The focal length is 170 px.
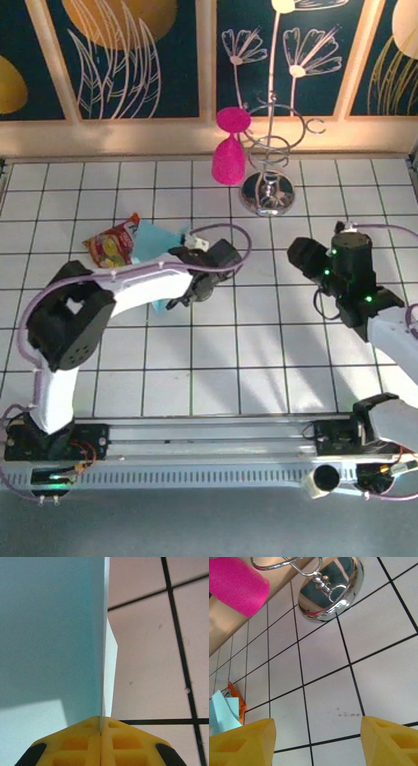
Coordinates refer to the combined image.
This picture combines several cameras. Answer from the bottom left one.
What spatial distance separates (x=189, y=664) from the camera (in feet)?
0.407

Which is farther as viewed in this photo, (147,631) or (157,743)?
(147,631)

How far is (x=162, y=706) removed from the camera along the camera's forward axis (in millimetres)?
129

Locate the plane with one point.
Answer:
(33, 635)

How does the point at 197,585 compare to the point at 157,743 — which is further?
the point at 197,585

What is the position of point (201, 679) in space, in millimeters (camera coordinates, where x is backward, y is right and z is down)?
(-120, 67, 12)

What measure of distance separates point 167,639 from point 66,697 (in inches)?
3.62

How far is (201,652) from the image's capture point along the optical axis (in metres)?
0.122

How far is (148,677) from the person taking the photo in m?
0.136

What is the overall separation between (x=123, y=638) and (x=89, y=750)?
0.347ft

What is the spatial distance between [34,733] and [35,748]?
0.320ft

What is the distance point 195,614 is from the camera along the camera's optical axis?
126 millimetres

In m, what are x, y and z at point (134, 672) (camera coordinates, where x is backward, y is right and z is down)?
(-0.142, 0.024, 0.009)

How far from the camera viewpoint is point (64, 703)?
0.462 ft

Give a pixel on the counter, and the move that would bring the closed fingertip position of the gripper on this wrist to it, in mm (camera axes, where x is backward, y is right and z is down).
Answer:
(150, 666), offset (-43, 39, -31)

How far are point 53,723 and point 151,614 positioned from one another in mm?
122

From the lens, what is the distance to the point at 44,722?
14.3 cm

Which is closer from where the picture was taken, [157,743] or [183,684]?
[157,743]

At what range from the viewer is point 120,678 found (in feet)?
0.483
